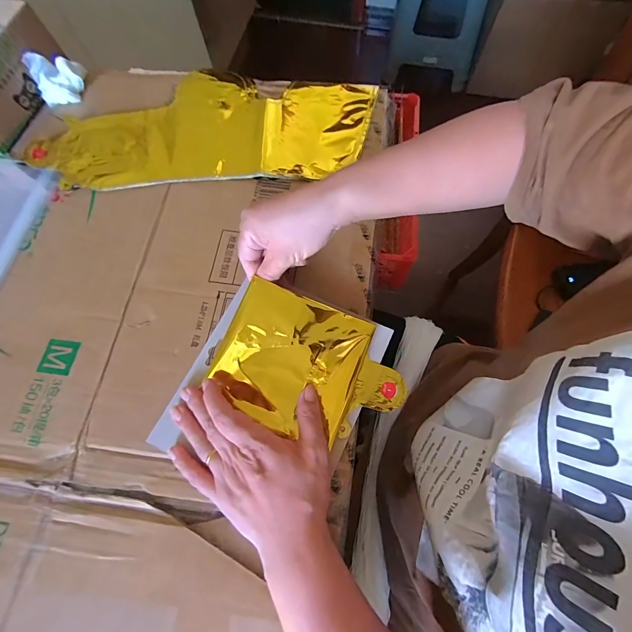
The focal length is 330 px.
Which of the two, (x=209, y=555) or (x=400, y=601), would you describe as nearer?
(x=209, y=555)

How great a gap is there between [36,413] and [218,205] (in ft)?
0.896

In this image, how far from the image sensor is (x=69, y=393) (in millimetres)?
324

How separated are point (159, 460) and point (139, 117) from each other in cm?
41.7

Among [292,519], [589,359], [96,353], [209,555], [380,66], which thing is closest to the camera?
[589,359]

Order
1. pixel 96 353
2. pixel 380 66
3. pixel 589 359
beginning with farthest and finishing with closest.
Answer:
pixel 380 66 > pixel 96 353 > pixel 589 359

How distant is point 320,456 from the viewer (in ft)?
0.868

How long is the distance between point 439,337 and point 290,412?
0.346 m

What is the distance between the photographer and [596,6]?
1208mm

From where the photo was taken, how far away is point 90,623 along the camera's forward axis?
10.40 inches

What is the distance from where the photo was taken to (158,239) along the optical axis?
37.8 centimetres

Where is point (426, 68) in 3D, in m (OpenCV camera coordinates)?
(0.530, -1.182, 1.549)

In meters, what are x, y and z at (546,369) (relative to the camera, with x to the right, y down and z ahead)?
(0.164, 0.038, 0.229)

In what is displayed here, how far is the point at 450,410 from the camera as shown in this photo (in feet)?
1.156

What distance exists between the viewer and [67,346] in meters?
0.340

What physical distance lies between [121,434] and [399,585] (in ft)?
1.093

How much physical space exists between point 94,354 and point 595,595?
405mm

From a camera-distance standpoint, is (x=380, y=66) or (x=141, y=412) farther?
(x=380, y=66)

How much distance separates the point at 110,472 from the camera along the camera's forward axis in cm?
30.1

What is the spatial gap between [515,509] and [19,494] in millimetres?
395

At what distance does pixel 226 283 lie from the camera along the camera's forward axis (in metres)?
0.356

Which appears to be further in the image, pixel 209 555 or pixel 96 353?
pixel 96 353

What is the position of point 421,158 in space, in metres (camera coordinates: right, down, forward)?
(0.088, -0.130, 0.268)
